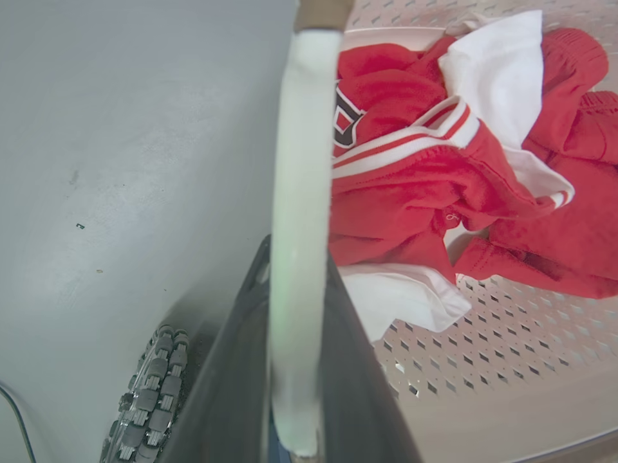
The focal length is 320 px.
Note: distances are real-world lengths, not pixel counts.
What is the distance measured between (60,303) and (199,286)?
0.159 metres

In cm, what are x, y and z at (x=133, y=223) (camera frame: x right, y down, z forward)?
(-20.4, -0.9, 35.9)

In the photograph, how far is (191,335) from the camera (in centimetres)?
40.0

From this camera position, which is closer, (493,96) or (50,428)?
(493,96)

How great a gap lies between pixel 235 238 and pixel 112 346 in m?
0.202

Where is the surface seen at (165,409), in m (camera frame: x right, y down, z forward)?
(-0.126, 0.156, 0.272)

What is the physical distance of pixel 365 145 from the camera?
218 millimetres

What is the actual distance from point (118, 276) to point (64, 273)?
59 millimetres

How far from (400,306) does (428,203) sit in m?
0.077

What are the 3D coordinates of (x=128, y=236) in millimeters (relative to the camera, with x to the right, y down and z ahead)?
(-213, 7, 363)

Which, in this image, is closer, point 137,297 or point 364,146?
point 364,146

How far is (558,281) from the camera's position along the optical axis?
27.2 centimetres

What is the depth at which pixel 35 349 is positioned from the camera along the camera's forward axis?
35.5 centimetres

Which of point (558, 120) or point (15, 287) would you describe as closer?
point (558, 120)

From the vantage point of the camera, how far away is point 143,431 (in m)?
0.261

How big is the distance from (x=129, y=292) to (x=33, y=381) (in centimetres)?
15.6

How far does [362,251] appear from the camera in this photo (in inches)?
8.88

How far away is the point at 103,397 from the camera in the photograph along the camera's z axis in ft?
1.258

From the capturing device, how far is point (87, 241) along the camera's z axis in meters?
0.352

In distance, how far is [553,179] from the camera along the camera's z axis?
0.211 meters
